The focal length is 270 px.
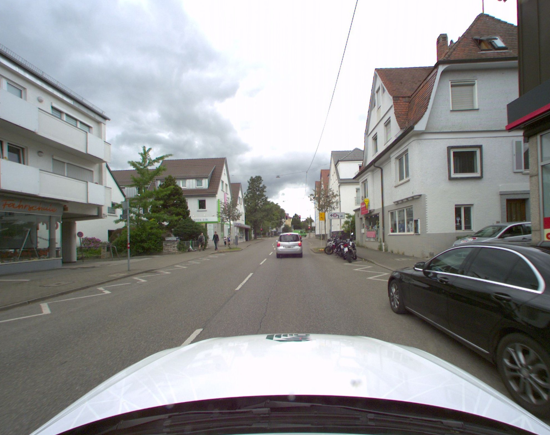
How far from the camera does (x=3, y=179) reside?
10814 millimetres

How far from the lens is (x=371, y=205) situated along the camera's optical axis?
20172 mm

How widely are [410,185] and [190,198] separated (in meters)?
28.3

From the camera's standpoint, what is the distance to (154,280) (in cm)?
984

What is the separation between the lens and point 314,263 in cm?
1310

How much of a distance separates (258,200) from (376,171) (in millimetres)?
56767

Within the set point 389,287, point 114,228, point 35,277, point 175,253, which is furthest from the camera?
point 114,228

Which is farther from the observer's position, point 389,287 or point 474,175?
point 474,175

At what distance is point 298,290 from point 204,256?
14937 millimetres

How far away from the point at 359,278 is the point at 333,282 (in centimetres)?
124

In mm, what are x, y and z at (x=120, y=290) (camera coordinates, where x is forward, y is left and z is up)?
(8237, 4680, -2192)

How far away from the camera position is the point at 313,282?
323 inches

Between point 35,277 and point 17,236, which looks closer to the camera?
point 35,277

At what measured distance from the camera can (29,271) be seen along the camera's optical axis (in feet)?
39.1

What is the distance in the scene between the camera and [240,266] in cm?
1284

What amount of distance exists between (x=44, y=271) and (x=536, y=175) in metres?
18.0

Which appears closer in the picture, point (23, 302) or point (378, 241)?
point (23, 302)

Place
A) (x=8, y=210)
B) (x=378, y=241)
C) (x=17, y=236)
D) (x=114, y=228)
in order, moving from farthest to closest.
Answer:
1. (x=114, y=228)
2. (x=378, y=241)
3. (x=17, y=236)
4. (x=8, y=210)

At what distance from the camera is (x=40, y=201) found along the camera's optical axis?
13488mm

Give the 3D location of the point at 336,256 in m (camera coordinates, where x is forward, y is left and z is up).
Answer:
(17.44, -4.08, -2.52)

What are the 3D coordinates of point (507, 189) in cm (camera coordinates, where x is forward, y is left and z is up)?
(1249, -1111, 131)

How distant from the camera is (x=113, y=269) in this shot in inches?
512

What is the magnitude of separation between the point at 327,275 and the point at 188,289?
4665 mm
